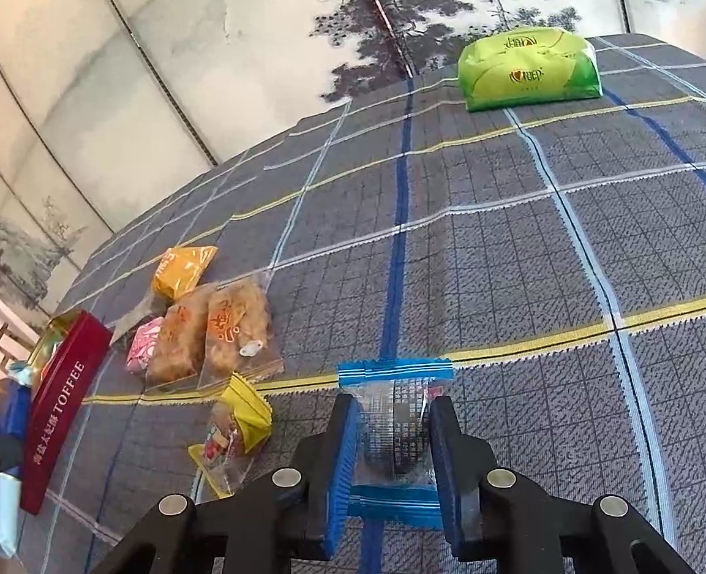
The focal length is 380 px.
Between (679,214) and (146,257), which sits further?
(146,257)

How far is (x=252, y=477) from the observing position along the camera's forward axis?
16.0 centimetres

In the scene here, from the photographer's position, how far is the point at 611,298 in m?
0.138

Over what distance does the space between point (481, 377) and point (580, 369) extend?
0.041 meters

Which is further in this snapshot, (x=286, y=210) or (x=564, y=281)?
(x=286, y=210)

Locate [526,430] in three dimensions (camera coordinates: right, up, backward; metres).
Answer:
(0.063, -0.053, -0.121)

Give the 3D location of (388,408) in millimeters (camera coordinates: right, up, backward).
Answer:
(10, -37, -110)

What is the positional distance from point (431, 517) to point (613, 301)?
11.8 cm

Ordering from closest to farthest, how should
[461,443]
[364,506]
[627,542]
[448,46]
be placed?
[627,542] < [461,443] < [364,506] < [448,46]

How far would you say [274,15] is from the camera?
0.582 meters

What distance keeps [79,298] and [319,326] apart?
0.661m

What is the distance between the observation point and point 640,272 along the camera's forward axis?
0.138 metres

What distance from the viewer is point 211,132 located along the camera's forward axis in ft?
2.589

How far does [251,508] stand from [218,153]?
0.900 meters

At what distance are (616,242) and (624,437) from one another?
10.4 centimetres

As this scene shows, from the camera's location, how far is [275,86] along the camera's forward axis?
0.698 metres

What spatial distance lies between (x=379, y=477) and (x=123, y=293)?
1.552 feet

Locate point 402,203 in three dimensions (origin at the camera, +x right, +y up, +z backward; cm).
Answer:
(3.5, 6.1, -26.7)

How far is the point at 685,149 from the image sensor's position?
0.567 feet

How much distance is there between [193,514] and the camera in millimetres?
64

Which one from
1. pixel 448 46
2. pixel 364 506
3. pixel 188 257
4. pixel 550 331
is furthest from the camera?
pixel 448 46

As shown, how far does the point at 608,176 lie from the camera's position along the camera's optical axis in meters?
0.190
